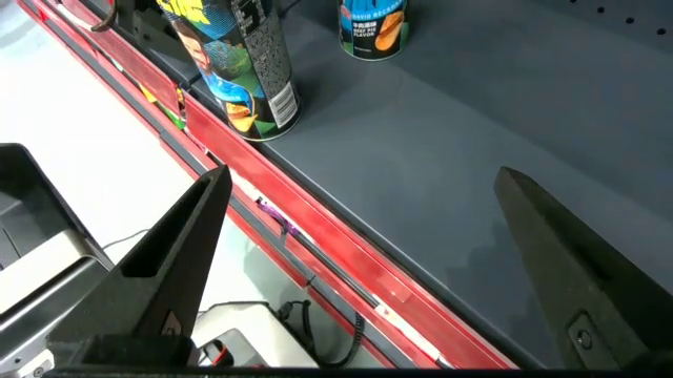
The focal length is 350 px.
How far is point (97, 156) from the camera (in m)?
1.476
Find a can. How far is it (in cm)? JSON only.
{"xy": [227, 29], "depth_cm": 19.9}
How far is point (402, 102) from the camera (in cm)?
30.1
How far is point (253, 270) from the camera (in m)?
1.161
